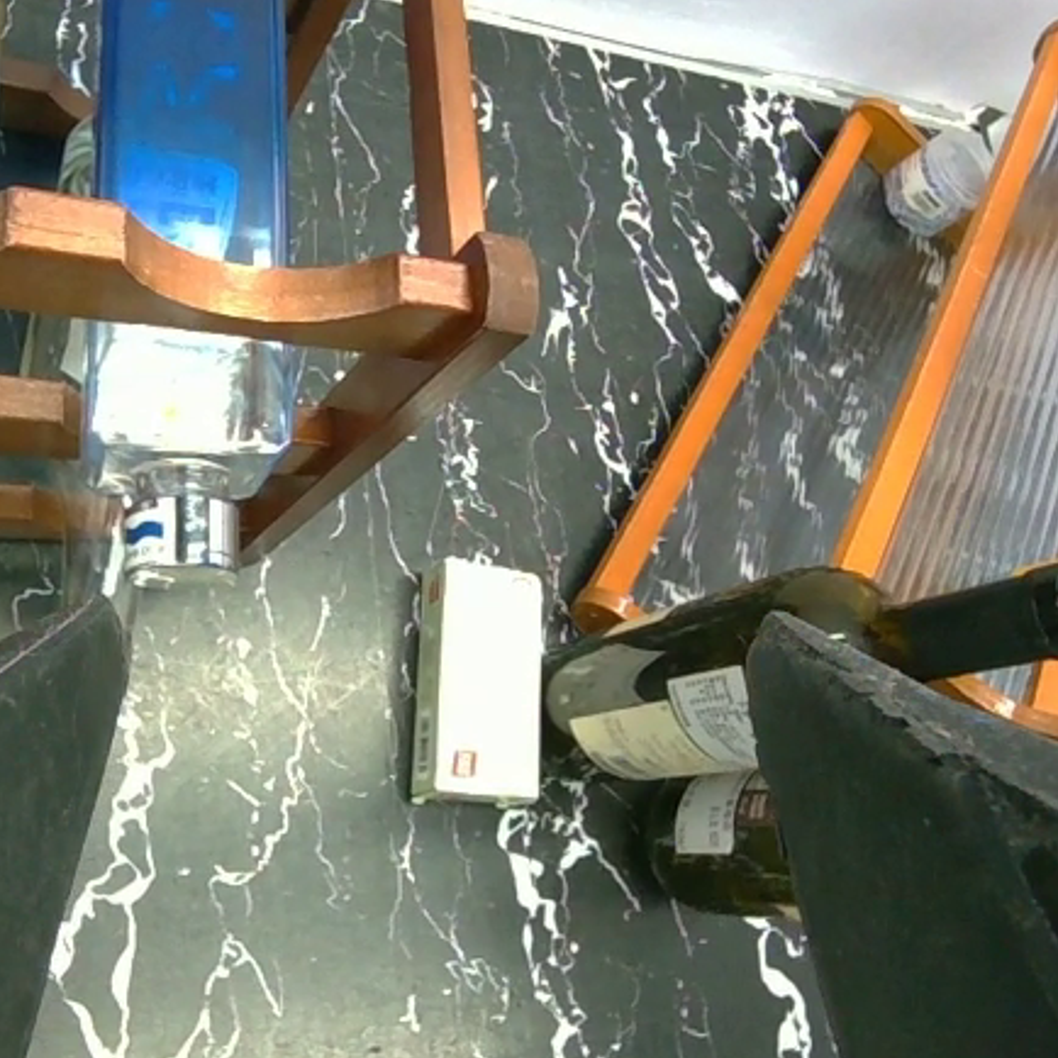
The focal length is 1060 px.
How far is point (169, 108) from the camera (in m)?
0.33
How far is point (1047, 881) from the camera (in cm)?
7.6
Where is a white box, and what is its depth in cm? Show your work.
Pixel: (481, 600)
Opposite edges: (474, 801), (487, 563)
Apparent size = √((487 - 474)² + (801 - 563)²) = 238 px
Physical size ≈ 11.4 cm
Depth = focal length × physical size / apparent size = 1060 × 11.4 / 238 = 50.8 cm
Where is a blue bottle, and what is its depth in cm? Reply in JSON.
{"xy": [186, 391], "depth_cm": 31.2}
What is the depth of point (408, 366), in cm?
32.1
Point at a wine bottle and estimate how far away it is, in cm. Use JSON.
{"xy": [647, 695], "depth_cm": 44.7}
